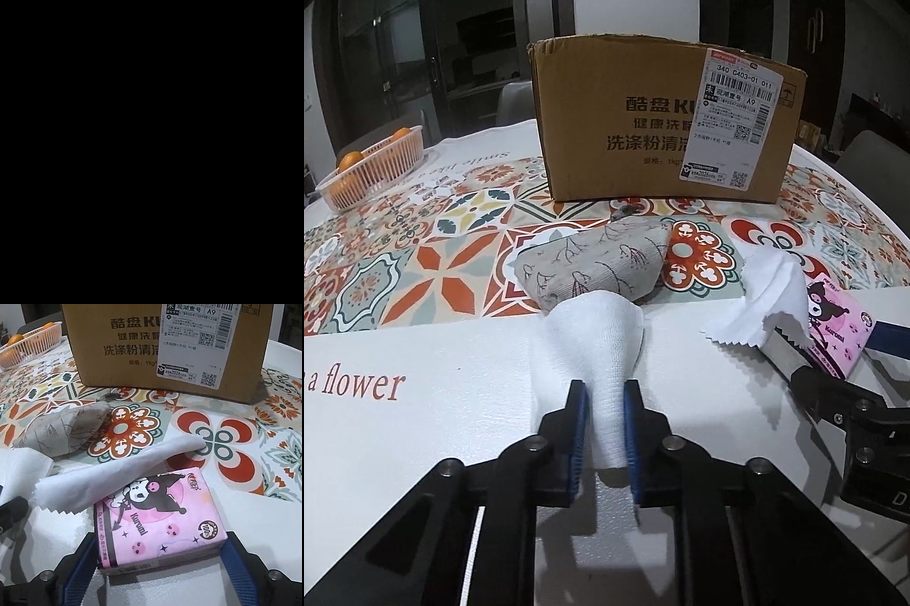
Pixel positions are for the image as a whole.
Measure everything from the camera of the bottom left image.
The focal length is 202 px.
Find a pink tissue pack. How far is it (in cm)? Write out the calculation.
Pixel: (157, 517)
Edge pixels: (96, 534), (216, 508)
Apparent span = sqrt((216 - 96)^2 + (534 - 508)^2) = 123 px
Physical span: about 6.8 cm
Depth = focal length * physical span / apparent span = 202 * 6.8 / 123 = 11.2 cm
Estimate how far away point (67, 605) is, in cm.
6.3
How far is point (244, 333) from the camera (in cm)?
14.2
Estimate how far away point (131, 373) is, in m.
0.219
